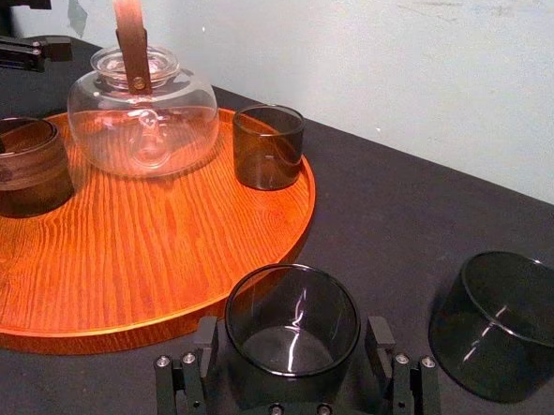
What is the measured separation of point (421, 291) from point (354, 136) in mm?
246

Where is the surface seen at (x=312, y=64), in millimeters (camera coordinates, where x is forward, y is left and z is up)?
(465, -45, 180)

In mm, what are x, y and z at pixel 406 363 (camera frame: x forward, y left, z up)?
(147, -53, -64)

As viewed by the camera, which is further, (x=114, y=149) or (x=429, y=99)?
(x=429, y=99)

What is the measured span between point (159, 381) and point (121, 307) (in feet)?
0.355

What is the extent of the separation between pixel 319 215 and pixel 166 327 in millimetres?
166

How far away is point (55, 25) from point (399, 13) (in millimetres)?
735

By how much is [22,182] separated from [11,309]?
0.101 m

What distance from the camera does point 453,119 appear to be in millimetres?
395

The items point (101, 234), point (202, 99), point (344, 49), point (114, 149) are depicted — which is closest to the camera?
point (101, 234)

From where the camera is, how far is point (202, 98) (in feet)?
1.157

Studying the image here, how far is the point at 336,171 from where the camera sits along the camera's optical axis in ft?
1.275

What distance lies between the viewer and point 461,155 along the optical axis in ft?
1.332

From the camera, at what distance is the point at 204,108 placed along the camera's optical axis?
13.95 inches

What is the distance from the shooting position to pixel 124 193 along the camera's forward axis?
13.22 inches

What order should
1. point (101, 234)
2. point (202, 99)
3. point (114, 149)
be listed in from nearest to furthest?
point (101, 234)
point (114, 149)
point (202, 99)

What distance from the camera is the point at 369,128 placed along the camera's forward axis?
18.05 inches

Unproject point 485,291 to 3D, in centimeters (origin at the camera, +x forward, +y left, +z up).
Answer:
(22.8, -13.1, -5.3)

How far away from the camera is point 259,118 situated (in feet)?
1.194

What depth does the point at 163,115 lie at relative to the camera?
320 millimetres

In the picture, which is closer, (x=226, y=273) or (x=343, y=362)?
(x=343, y=362)

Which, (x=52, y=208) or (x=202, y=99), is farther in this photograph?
(x=202, y=99)

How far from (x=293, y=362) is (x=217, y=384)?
0.150 ft
